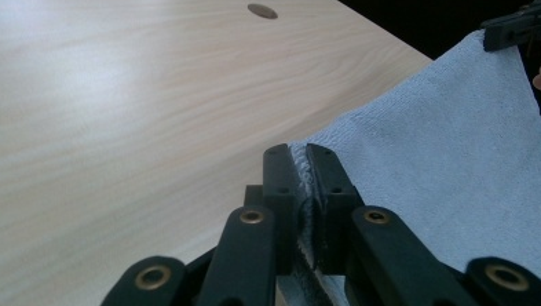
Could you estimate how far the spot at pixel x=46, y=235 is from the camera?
~6.3 in
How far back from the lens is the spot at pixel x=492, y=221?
~9.7 in
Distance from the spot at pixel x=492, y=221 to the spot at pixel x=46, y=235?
~12.4 in
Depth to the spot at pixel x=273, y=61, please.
~14.4 in
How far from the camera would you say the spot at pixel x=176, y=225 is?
~7.4 in
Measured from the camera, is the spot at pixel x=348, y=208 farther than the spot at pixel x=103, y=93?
no
